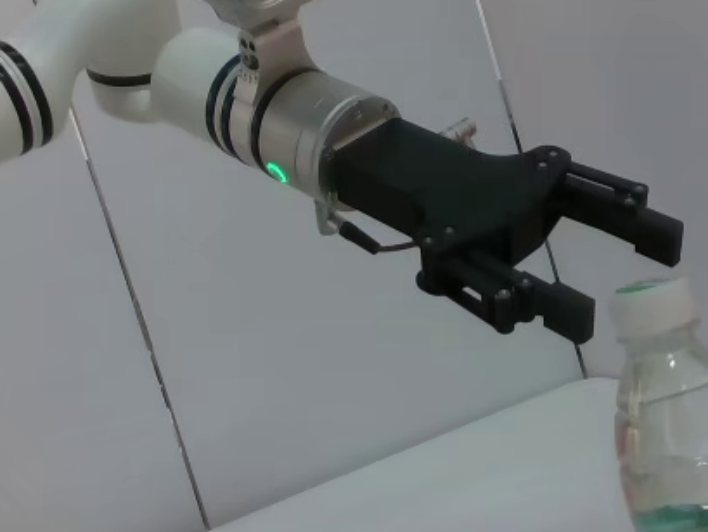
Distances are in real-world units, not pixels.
So how far is the spot at (492, 420) from the spot at (186, 220)? Reply in plain English.
The spot at (186, 220) lies at a distance from the spot at (492, 420) of about 344 millimetres.
checking depth order, the spot at (289, 498) or the spot at (97, 7) nearer the camera? Reply in plain English.
Of the two, the spot at (289, 498) and the spot at (97, 7), the one nearest the camera is the spot at (97, 7).
Tell me the distance between the camera and the spot at (196, 144). Reply in plain English.
As far as I can tell, the spot at (196, 144) is 935 millimetres from the camera.
Depth estimate for the spot at (186, 220), please. Reply in plain English.
Along the camera's viewing axis, the spot at (186, 220) is 934 millimetres out.
How far into the scene is the spot at (286, 454), counting from the camera? Reply in plain English.
From the viewpoint of this photo, the spot at (286, 454) is 962 millimetres away.
distance from camera to the spot at (182, 264)? Reply in plain English.
Measured from the camera, the spot at (182, 264) is 934 millimetres away.
